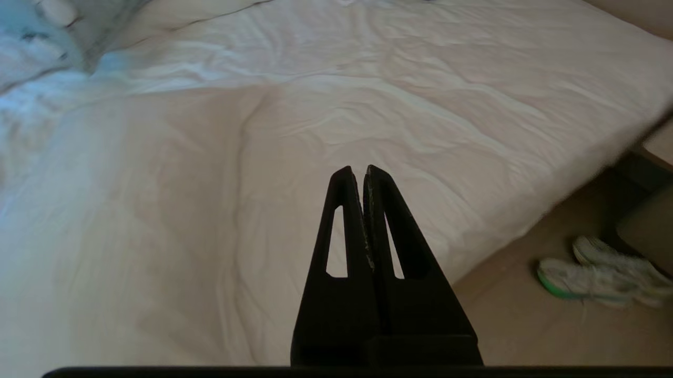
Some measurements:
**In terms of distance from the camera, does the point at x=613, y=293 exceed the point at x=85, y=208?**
Yep.

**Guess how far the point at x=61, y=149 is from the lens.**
22.5in.

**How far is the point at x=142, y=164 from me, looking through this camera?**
21.7in.

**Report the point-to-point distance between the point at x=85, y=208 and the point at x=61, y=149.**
6.3in.

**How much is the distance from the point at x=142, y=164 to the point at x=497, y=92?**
31.7in.

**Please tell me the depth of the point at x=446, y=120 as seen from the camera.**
31.5in.

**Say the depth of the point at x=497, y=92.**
33.3in.

